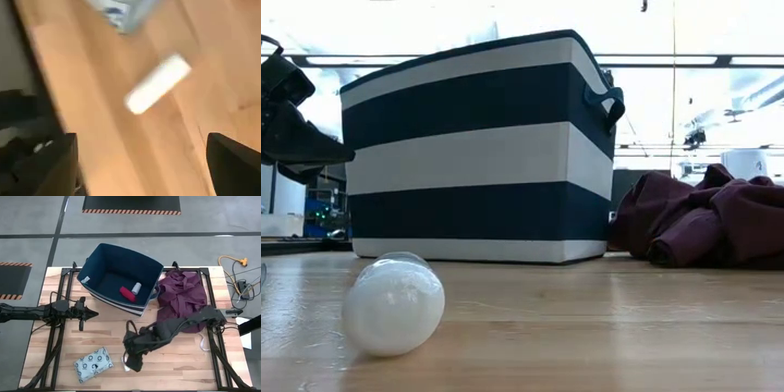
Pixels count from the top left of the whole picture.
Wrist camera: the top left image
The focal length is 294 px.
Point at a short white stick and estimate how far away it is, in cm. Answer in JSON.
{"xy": [157, 83], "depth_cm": 30.7}
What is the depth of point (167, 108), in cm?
32.5
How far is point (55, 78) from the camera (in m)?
0.371
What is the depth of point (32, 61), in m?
0.389
